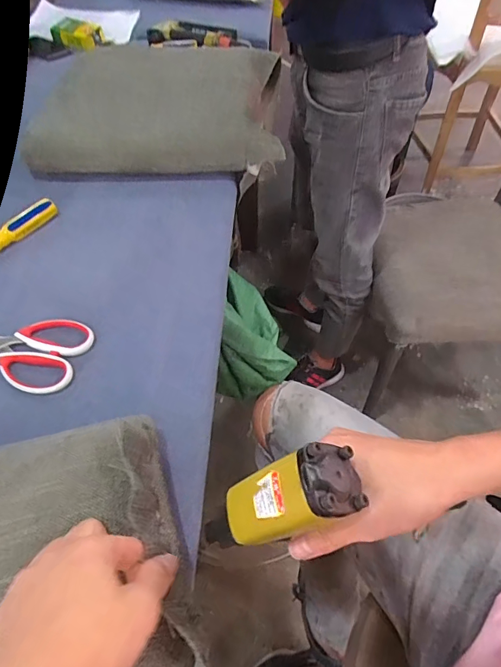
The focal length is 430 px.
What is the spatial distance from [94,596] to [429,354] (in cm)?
134.1

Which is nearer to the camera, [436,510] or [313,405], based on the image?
[436,510]

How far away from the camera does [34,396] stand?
0.470 meters

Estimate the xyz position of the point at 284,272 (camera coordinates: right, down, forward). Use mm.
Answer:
(134, -240, 1679)

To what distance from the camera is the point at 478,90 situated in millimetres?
1965

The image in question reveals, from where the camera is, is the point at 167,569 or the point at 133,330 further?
the point at 133,330

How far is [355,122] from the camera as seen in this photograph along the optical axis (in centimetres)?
69.5

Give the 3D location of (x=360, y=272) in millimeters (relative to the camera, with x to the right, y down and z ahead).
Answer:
(244, -136, 960)

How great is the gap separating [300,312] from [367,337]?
0.790 ft

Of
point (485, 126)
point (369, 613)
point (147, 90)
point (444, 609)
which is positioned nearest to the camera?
point (444, 609)

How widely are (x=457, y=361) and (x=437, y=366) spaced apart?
3.23 inches

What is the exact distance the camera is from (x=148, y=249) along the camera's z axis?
650 mm

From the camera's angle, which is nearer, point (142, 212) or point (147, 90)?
point (142, 212)

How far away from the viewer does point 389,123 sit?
72.3 centimetres

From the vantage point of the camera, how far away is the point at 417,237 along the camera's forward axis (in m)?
1.086

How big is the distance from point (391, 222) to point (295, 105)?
0.429 meters

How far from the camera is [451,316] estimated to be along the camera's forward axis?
0.918 metres

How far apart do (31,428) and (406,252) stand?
0.917m

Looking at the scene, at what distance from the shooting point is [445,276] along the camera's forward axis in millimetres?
997

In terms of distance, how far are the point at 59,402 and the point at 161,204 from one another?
38.5cm

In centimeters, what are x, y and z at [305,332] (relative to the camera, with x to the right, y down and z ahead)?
(18.6, -0.5, 145.7)

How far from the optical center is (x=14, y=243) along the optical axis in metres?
0.632

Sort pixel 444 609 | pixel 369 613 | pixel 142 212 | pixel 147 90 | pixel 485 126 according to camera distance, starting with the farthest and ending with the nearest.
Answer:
pixel 485 126 > pixel 147 90 > pixel 142 212 > pixel 369 613 > pixel 444 609
